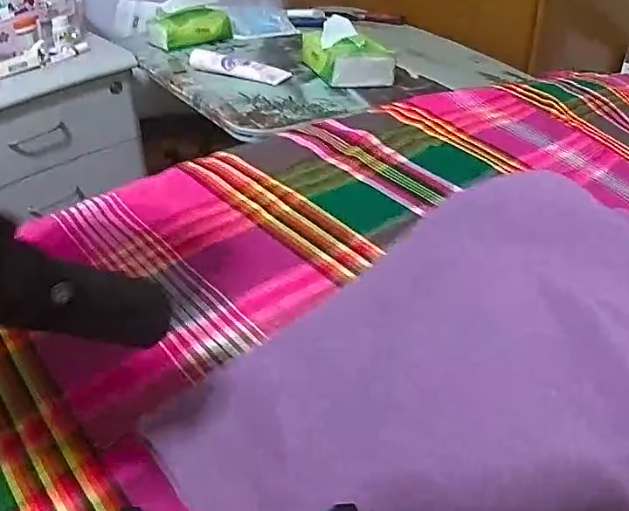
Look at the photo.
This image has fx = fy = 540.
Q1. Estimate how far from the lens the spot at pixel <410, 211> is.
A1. 10.4 in

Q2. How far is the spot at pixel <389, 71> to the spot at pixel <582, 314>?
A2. 25.1 in

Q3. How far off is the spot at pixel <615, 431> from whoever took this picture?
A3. 5.5 in

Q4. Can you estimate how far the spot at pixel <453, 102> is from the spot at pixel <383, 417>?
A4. 11.9 in

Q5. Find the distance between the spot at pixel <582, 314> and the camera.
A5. 7.0 in

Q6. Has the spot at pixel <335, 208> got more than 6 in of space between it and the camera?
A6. Yes

